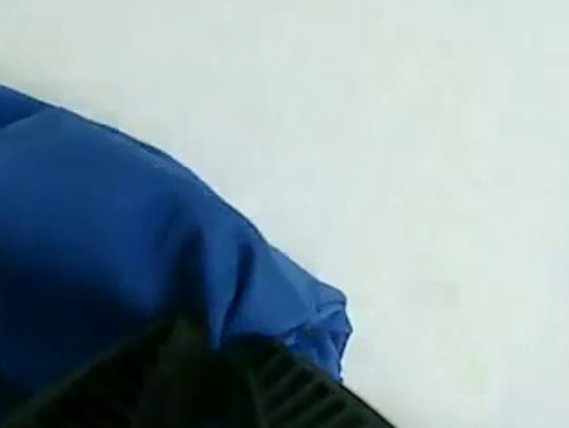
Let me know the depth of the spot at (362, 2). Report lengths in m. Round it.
0.20

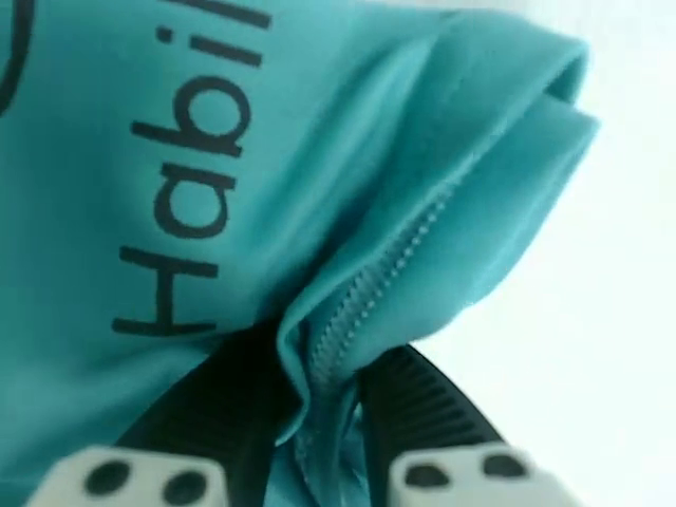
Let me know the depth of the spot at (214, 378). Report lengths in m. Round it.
0.10

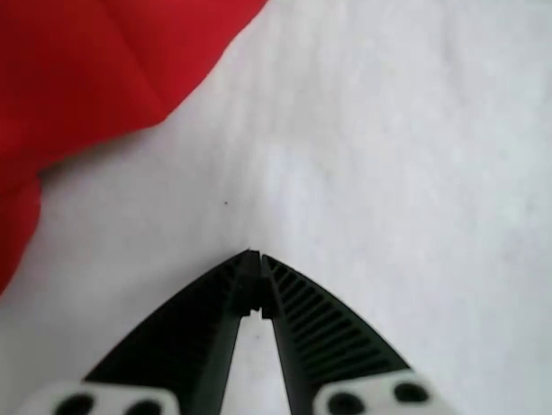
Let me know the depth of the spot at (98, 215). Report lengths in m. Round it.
0.13

